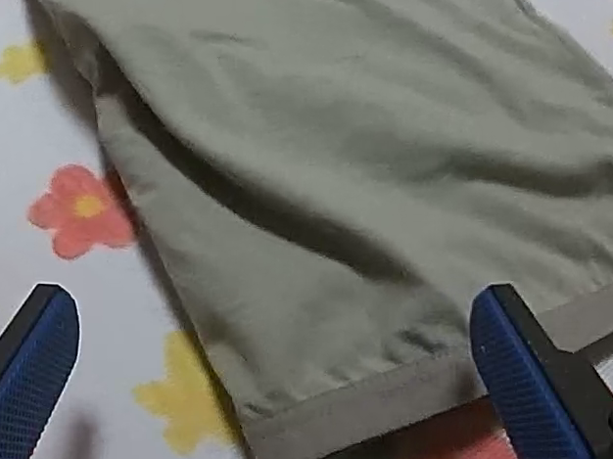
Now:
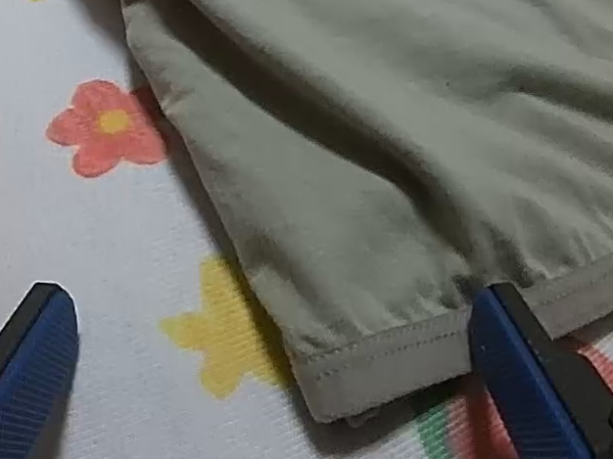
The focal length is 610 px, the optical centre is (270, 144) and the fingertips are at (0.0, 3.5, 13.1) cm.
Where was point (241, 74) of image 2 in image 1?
[199, 170]
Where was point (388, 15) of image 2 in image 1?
[336, 102]
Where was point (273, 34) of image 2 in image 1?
[229, 129]
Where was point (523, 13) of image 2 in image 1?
[469, 91]
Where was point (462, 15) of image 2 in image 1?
[407, 98]
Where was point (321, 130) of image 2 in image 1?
[270, 218]
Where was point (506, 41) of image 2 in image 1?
[448, 124]
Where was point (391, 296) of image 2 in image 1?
[330, 361]
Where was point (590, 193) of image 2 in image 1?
[520, 264]
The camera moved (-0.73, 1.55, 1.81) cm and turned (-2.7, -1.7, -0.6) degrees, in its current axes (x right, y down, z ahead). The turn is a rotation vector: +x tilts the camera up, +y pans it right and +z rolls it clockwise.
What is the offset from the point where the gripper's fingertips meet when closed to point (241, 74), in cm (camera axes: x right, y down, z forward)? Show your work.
Match in image 1: (199, 170)
Lens distortion: small
With the camera's turn undone = (199, 170) rotated by (2.7, 1.7, 0.6) degrees = (217, 141)
Parallax in y = 141 − 74 = 67 px
Pixels from centre = 141 − 144 = -3 px
Depth = (focal length × move down − pixels from centre × move ahead) ÷ parallax = (610 × 1.55 − (-3) × 1.81) ÷ 67 = (945.5 − (-5.43)) ÷ 67 = 950.93 ÷ 67 = 14.2 cm
Right of the camera = (x − centre x) × depth ÷ focal length = (241 − 270) × 14.2 ÷ 610 = -0.7 cm
Down from the camera = (y − centre y) × depth ÷ focal length = (74 − 144) × 14.2 ÷ 610 = -1.6 cm
Offset = (right, down, depth) − fingertips = (-0.7, -1.6, 14.2) − (0.0, 3.5, 13.1) = (-0.7, -5.1, 1.1) cm
Is that point where the fingertips would close? no
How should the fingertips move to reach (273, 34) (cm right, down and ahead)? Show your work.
Match in image 1: (229, 129)
Lens distortion: small
With the camera's turn undone = (229, 129) rotated by (2.7, 1.7, 0.6) degrees = (247, 100)
Parallax in y = 100 − 34 = 66 px
Pixels from centre = 100 − 144 = -44 px
Depth = (focal length × move down − pixels from centre × move ahead) ÷ parallax = (610 × 1.55 − (-44) × 1.81) ÷ 66 = (945.5 − (-79.64)) ÷ 66 = 1025.14 ÷ 66 = 15.5 cm
Right of the camera = (x − centre x) × depth ÷ focal length = (273 − 270) × 15.5 ÷ 610 = 0.1 cm
Down from the camera = (y − centre y) × depth ÷ focal length = (34 − 144) × 15.5 ÷ 610 = -2.8 cm
Offset = (right, down, depth) − fingertips = (0.1, -2.8, 15.5) − (0.0, 3.5, 13.1) = (0.1, -6.3, 2.4) cm
Is that point where the fingertips would close? no
